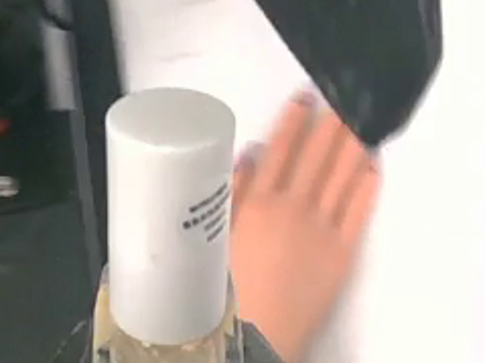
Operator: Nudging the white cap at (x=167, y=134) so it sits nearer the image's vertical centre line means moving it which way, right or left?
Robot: Right
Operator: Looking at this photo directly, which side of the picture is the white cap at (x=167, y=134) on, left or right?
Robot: Left
